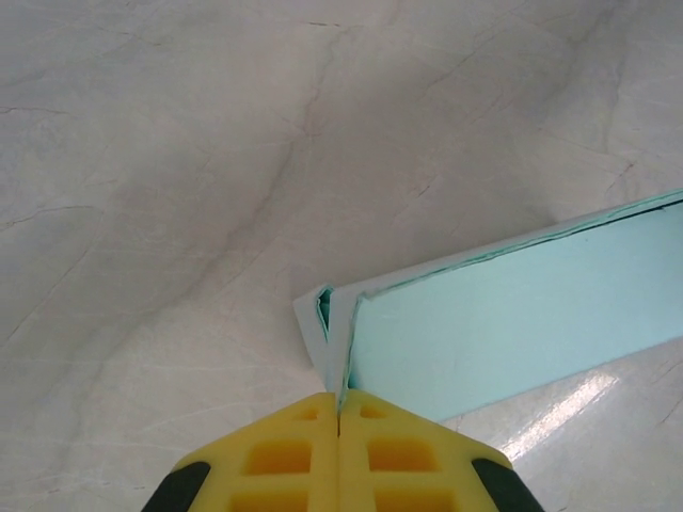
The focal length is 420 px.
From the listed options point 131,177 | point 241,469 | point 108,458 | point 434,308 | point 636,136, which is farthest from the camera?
point 636,136

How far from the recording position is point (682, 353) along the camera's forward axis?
0.754ft

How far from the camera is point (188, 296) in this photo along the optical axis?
0.21 metres

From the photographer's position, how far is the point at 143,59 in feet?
0.76

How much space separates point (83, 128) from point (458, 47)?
216mm

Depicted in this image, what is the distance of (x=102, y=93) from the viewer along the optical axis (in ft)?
0.74

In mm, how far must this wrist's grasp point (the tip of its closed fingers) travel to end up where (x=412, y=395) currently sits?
27

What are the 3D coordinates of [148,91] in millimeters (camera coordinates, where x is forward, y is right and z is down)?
(228, -102, -91)

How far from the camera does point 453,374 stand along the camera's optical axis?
112 mm

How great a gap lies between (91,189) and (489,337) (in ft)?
0.68

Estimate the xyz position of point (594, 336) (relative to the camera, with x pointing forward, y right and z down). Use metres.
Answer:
(0.118, 0.074, 0.022)

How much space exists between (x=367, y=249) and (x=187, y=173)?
0.10 metres

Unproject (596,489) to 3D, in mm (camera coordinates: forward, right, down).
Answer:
(216, 136, 121)

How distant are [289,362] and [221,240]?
0.07 m

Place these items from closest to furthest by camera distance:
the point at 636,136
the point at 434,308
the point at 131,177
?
1. the point at 434,308
2. the point at 131,177
3. the point at 636,136

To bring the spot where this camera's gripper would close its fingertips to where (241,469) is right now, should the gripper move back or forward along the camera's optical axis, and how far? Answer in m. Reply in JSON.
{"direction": "back", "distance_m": 0.030}

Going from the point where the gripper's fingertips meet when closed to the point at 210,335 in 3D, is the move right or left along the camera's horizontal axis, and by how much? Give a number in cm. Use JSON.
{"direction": "left", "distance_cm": 6.4}

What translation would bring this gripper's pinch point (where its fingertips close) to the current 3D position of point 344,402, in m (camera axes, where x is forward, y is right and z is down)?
(-0.009, 0.001, -0.006)

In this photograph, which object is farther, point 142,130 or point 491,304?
point 142,130

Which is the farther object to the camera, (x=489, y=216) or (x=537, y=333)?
(x=489, y=216)

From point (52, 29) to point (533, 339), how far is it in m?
0.28

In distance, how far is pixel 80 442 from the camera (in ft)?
0.66

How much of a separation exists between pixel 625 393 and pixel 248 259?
0.706ft

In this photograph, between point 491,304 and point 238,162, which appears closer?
point 491,304

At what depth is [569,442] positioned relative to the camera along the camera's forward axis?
0.22m

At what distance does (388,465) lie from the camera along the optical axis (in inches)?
2.84

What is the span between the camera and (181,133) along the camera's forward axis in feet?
0.74
